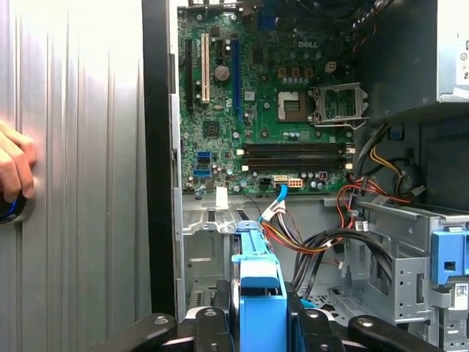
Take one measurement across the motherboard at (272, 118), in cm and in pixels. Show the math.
Actual span: about 22.1 cm
Opposite edges: (272, 27), (272, 192)
Span in the image = 192 - 27 = 165 px
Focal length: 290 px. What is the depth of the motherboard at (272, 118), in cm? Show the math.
Distance from the camera = focal length * actual span / span in the image = 290 * 22.1 / 165 = 38.8 cm
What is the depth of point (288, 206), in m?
0.41
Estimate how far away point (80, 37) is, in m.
0.39
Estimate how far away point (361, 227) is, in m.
0.37
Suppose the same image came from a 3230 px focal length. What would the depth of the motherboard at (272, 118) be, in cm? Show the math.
Distance from the camera = focal length * actual span / span in the image = 3230 * 22.1 / 165 = 432.6 cm
